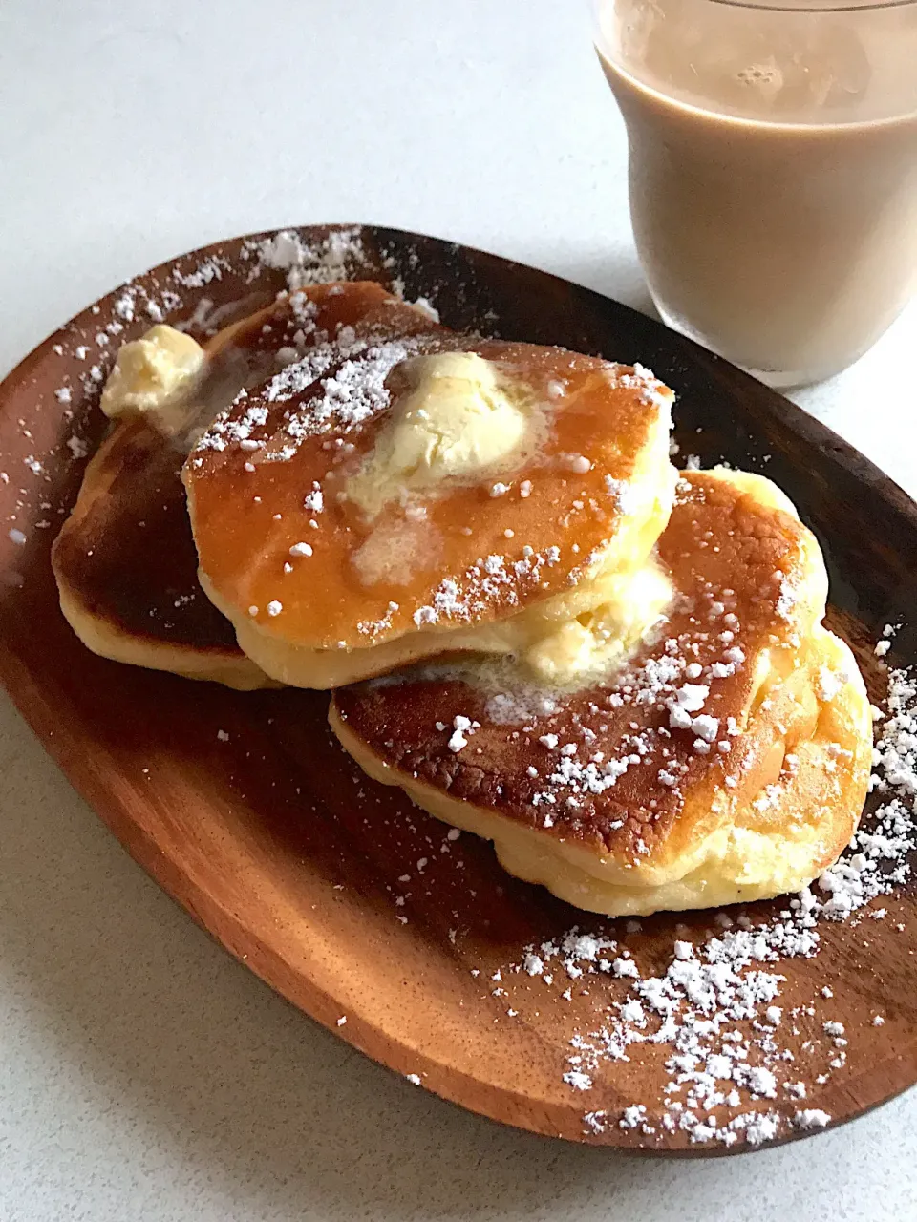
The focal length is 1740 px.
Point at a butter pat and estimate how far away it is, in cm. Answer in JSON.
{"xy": [443, 431], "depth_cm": 34.9}
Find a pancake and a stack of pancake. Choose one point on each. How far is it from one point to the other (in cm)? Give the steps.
Pancake: pixel (657, 731), depth ≈ 33.0 cm
Stack of pancake: pixel (481, 596), depth ≈ 33.0 cm
Gap in the image plane ≈ 4.2 cm
Depth gap = 33.0 - 33.0 = 0.0 cm
Total distance = √(gap in the image plane² + depth gap²) = √(4.2² + 0.0²) = 4.2 cm
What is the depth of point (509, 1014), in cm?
31.9
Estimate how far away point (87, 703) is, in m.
0.364
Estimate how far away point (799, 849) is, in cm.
33.0
